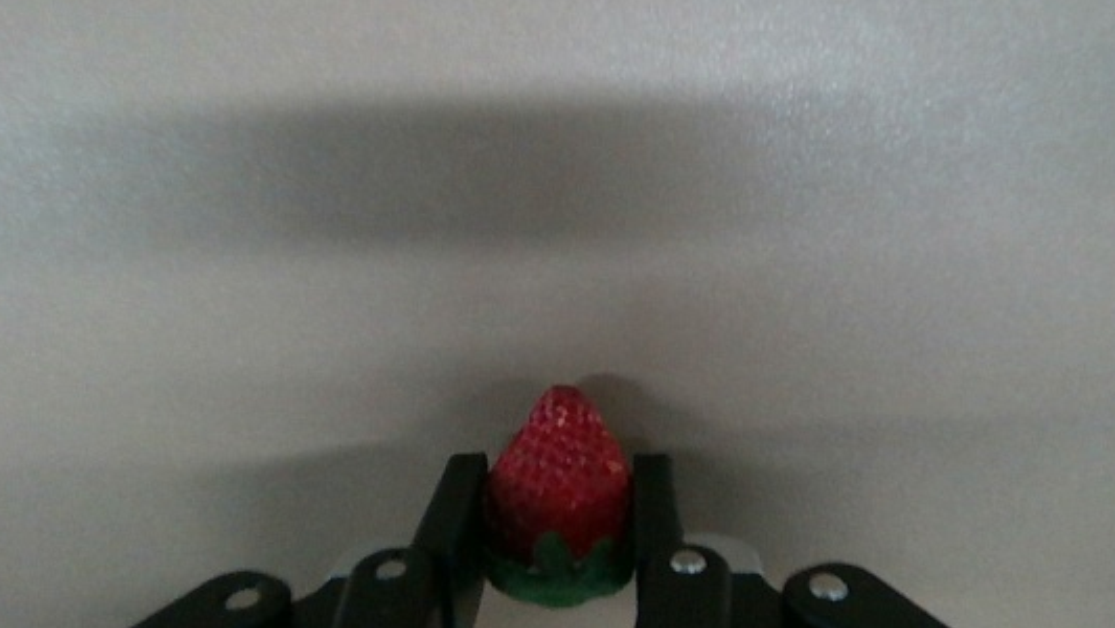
Measure the width of the strawberry from the image.
(1) 1 inch
(2) 2 inches
(3) 3 inches
Answer: (1)
What's the distance to the strawberry from the camera position?
(1) 5 inches
(2) 11 inches
Answer: (1)
